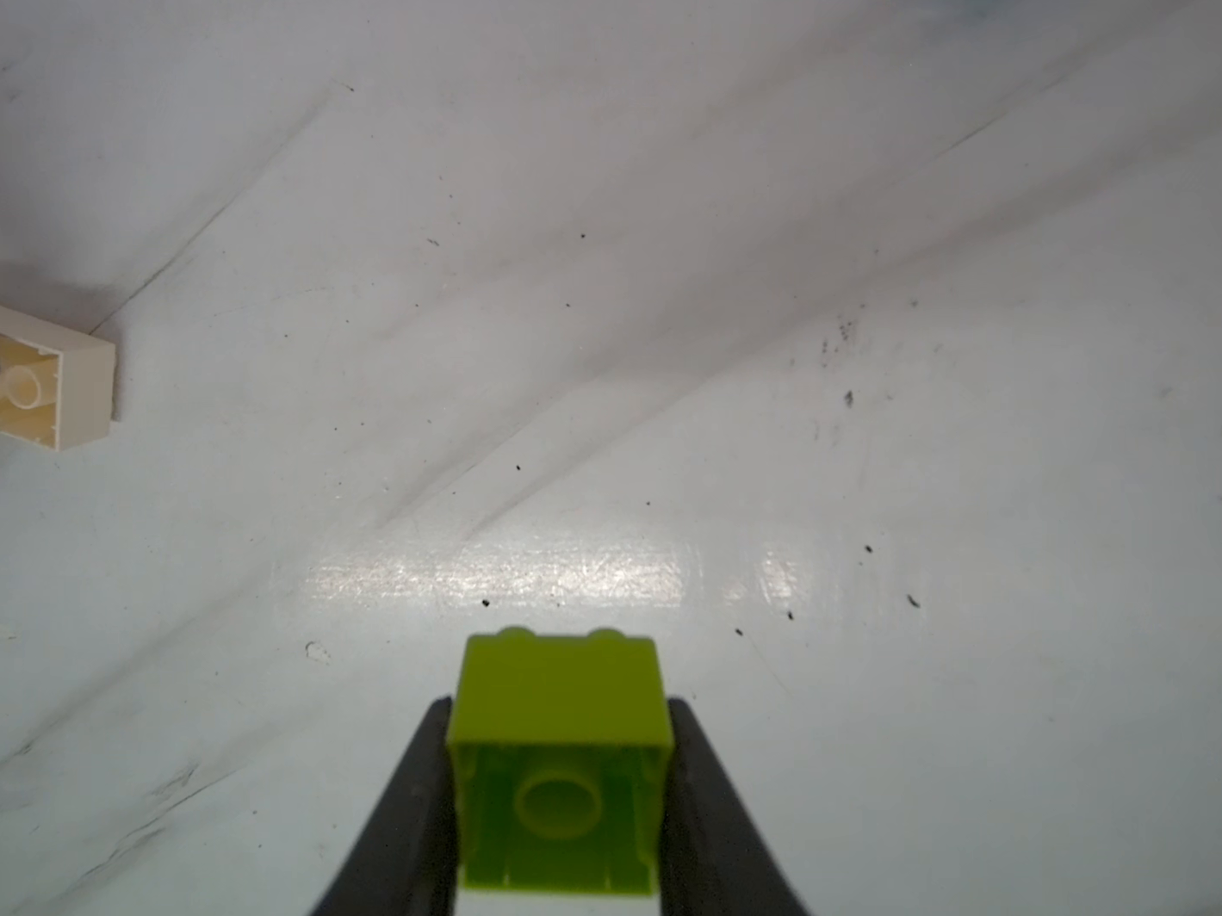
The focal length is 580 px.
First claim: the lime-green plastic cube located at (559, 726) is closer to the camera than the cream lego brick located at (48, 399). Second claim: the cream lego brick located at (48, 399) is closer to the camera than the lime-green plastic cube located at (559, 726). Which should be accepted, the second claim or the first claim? the first claim
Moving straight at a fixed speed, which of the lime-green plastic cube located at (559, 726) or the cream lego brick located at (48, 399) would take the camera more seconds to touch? the cream lego brick
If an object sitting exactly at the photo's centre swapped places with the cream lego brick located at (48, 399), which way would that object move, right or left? left
